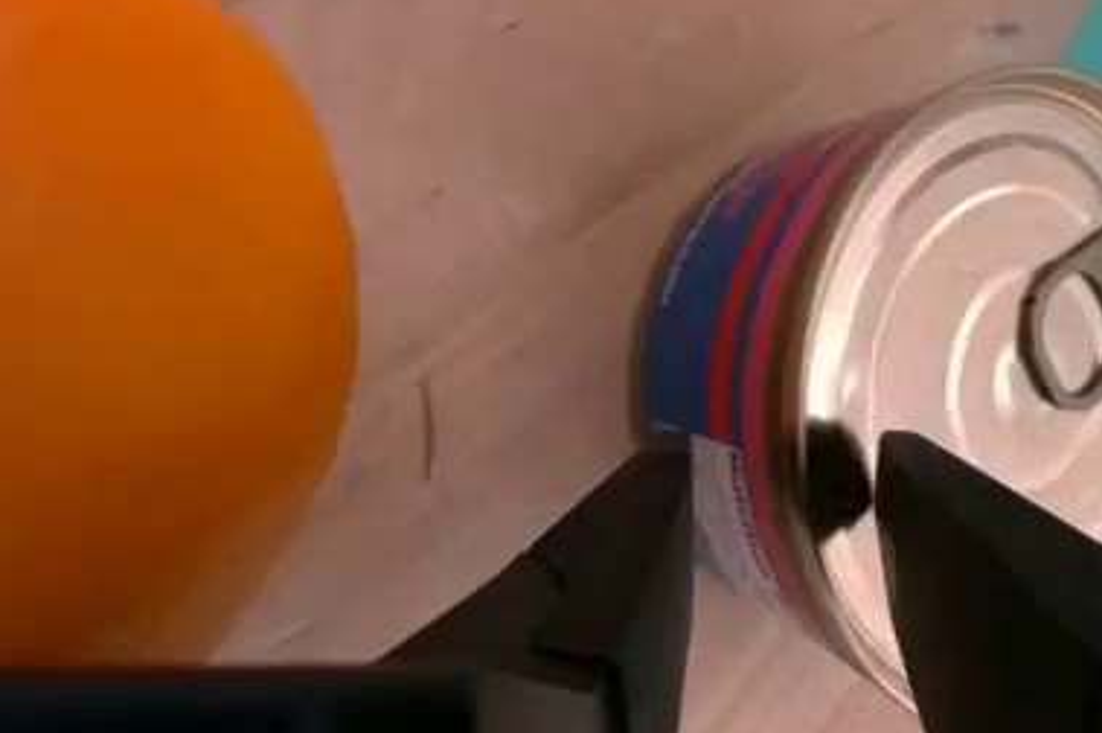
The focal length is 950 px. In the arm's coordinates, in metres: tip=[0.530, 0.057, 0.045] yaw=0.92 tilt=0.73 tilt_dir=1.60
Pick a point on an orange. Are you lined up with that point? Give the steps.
Orange: at (18, 219)
Spot straight below the gripper: (783, 472)
Error right in the image: about -0.075 m
Error up in the image: about 0.026 m
Image right, in the arm's axes = (cos(yaw), sin(yaw)) = (cos(0.92), sin(0.92)) = (0.606, 0.796)
Image up, in the arm's axes = (-sin(yaw), cos(yaw)) = (-0.796, 0.606)
Move = error right * image right + error up * image up = -0.075 * (0.606, 0.796) + 0.026 * (-0.796, 0.606) = (-0.066, -0.044) m
Target = tip + move = (0.530, 0.057) + (-0.066, -0.044) = (0.464, 0.013) m
Distance to move = sqrt((-0.066)^2 + (-0.044)^2) = 0.079 m
Lined up (within 0.02 m)? 0.079 >= 0.02, so no
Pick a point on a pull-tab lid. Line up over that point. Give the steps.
Pull-tab lid: at (978, 376)
Spot straight below the gripper: (783, 472)
Error right in the image: about 0.026 m
Error up in the image: about 0.011 m
Image right, in the arm's axes = (cos(yaw), sin(yaw)) = (cos(0.92), sin(0.92)) = (0.606, 0.796)
Image up, in the arm's axes = (-sin(yaw), cos(yaw)) = (-0.796, 0.606)
Move = error right * image right + error up * image up = 0.026 * (0.606, 0.796) + 0.011 * (-0.796, 0.606) = (0.007, 0.027) m
Target = tip + move = (0.530, 0.057) + (0.007, 0.027) = (0.537, 0.084) m
Distance to move = sqrt(0.007^2 + 0.027^2) = 0.028 m
Already lined up (within 0.02 m)? 0.028 >= 0.02, so no
